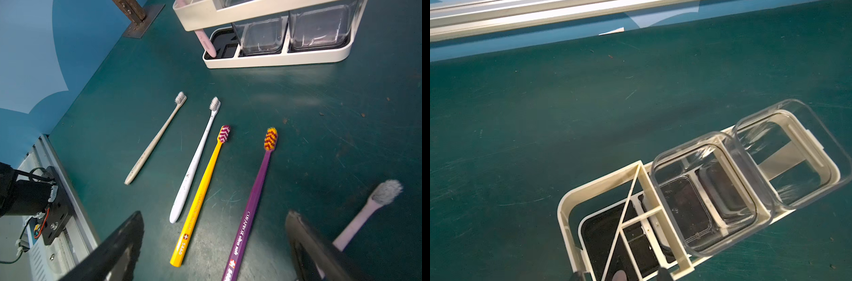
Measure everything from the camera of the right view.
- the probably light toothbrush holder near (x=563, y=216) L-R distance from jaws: Left: 40 mm.
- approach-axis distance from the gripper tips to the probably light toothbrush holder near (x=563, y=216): 63 mm.
